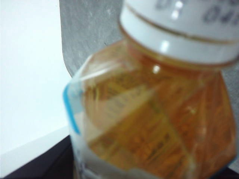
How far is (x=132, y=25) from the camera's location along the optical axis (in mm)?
269

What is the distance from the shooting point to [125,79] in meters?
0.218

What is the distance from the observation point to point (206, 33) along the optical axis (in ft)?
0.662

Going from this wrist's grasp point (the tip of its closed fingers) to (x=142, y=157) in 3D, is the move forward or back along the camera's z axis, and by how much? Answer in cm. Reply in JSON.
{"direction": "back", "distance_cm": 4.1}

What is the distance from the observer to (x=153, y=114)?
171mm

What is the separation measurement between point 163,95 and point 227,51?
0.286 ft

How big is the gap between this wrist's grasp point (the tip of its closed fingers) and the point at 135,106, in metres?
0.054

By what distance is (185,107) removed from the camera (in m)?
0.192

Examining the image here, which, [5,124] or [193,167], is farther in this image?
[5,124]

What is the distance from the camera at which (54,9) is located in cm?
56.4

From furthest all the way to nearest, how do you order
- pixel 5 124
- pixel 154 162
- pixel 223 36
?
pixel 5 124, pixel 223 36, pixel 154 162

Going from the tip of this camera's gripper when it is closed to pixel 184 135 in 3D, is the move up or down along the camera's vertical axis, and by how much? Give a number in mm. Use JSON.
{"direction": "down", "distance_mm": 20}

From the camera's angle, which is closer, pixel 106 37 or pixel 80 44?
pixel 106 37

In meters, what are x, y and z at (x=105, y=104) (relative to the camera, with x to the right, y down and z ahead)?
(-0.017, 0.015, 0.168)

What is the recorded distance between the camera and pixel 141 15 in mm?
251

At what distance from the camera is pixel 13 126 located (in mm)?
797

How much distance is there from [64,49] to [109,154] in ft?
2.283

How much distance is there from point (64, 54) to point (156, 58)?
580 mm

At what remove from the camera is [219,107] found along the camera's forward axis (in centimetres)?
19.6

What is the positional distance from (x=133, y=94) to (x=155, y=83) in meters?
0.040

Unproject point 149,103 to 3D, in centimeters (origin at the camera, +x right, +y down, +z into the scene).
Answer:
(3.0, 1.5, 18.5)

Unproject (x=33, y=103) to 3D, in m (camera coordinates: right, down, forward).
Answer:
(-0.409, 0.065, 0.784)

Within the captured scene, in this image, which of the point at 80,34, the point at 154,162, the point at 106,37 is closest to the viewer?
the point at 154,162

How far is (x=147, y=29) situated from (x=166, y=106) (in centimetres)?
12.4

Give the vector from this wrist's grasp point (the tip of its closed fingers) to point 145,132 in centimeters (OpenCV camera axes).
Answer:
(1.7, 0.4, 1.0)

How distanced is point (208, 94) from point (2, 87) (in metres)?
0.698

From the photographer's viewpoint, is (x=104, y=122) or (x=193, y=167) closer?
(x=193, y=167)
